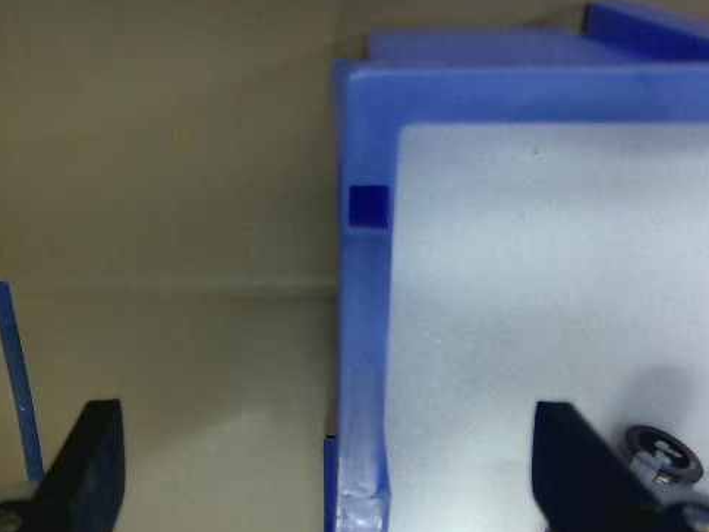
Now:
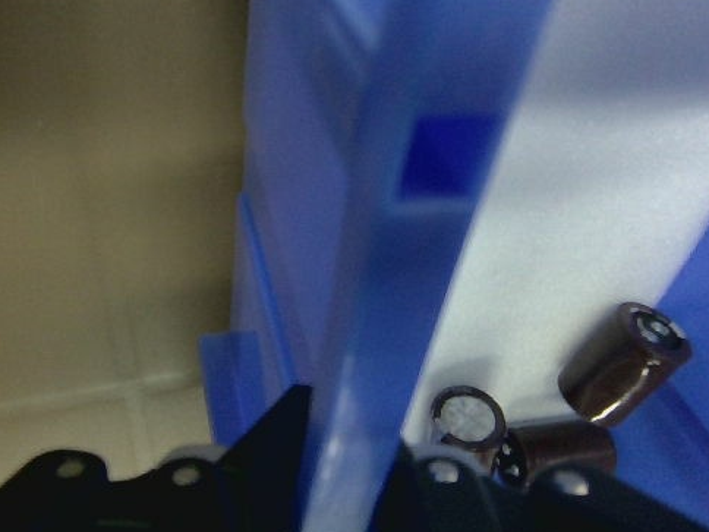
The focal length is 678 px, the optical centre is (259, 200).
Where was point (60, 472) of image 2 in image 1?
on the gripper
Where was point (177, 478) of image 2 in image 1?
on the gripper
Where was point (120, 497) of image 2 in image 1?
on the gripper
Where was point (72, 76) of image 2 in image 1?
out of view
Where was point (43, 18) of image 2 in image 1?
out of view
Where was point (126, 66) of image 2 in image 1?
out of view
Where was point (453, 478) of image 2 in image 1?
on the gripper
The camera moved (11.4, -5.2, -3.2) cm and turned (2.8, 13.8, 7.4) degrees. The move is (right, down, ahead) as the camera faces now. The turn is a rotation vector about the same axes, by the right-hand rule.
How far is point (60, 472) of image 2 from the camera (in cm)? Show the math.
Same point in image 1: it moves with the camera, so can't triangulate
Depth by eye: about 10.8 cm
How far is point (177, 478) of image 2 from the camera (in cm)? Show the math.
Same point in image 1: it moves with the camera, so can't triangulate
Depth by eye: about 11.0 cm
